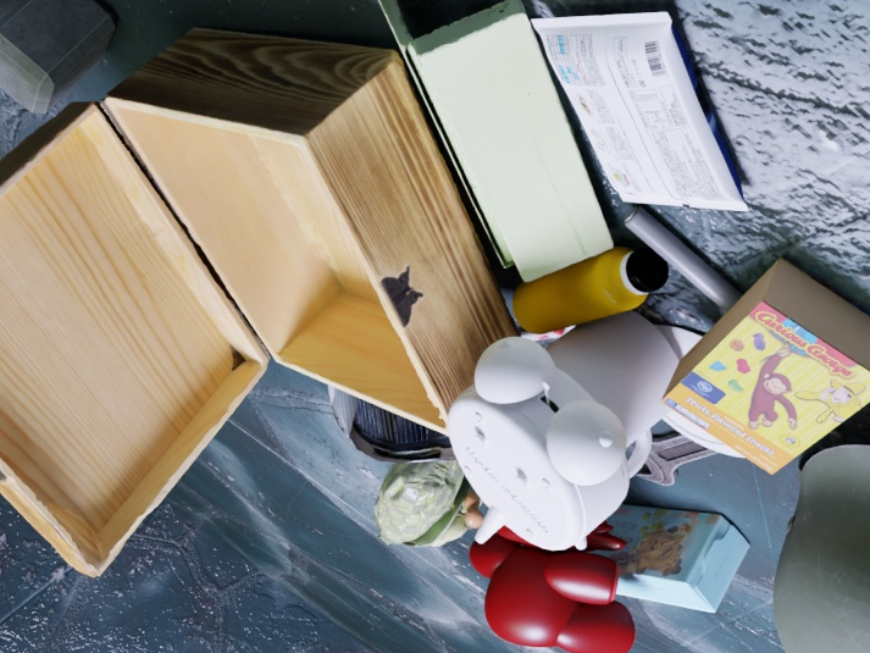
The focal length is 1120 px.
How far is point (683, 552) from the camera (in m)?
1.030
